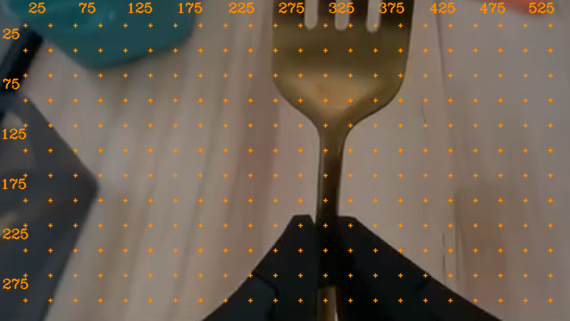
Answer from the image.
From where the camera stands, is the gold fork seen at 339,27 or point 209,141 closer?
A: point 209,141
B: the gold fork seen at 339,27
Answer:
B
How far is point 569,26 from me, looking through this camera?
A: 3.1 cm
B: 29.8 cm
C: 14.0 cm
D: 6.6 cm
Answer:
B
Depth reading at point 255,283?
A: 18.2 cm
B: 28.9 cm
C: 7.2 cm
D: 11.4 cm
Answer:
C
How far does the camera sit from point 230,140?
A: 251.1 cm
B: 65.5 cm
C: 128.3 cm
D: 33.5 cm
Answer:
D
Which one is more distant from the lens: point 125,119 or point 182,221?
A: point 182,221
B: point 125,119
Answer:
B
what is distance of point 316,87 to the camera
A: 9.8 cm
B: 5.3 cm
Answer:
A
